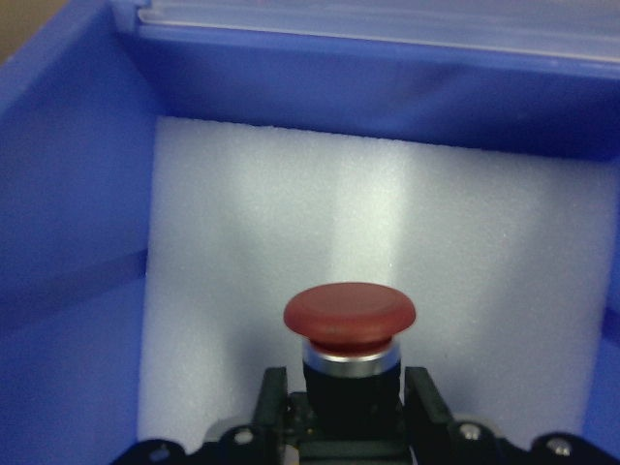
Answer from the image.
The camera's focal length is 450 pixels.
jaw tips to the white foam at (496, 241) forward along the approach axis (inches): 0.6
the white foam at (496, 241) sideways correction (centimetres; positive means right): 5.7
